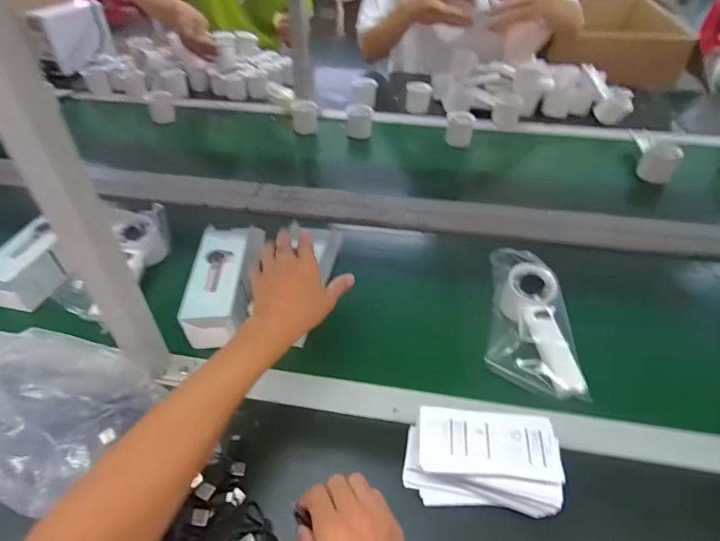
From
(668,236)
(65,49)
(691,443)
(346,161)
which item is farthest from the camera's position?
(65,49)

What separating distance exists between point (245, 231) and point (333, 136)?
470 millimetres

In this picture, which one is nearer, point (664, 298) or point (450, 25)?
point (664, 298)

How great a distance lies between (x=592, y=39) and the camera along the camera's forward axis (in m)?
1.196

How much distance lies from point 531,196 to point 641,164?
472 millimetres

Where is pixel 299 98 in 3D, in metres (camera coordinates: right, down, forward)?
(-0.140, -0.399, 1.021)

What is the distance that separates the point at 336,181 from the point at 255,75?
36.4 centimetres

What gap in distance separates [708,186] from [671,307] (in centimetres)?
52.8

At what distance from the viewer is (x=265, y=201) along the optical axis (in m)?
0.783

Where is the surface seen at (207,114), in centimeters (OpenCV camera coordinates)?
(-41.7, -42.5, 120.1)

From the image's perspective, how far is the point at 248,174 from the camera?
1.318 metres

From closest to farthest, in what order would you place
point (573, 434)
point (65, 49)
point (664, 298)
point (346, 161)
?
point (573, 434) → point (664, 298) → point (346, 161) → point (65, 49)

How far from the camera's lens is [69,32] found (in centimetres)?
123.8

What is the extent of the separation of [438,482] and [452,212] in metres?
0.528

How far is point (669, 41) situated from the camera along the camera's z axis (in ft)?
3.753

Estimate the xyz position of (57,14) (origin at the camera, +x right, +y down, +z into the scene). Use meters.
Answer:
(-0.842, -0.713, 1.224)

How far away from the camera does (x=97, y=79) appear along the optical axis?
114.3 cm

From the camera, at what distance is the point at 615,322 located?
2.071 ft

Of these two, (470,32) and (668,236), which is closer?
(668,236)

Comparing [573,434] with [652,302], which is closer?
[573,434]

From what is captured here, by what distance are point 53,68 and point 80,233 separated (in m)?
1.279

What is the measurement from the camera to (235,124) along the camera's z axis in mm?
1241

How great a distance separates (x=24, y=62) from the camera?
28.9 cm
